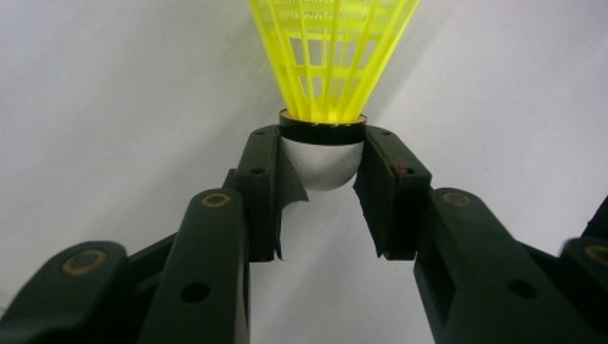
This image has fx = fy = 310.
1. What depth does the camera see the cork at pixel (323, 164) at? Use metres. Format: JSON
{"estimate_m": 0.096}
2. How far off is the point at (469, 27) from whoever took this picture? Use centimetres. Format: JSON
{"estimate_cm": 14.3}
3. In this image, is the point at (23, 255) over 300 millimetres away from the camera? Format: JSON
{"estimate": false}
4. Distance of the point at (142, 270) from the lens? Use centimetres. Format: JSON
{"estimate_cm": 6.6}
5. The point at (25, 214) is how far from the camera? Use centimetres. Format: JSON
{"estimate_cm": 11.3}
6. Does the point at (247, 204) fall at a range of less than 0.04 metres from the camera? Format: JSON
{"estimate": false}
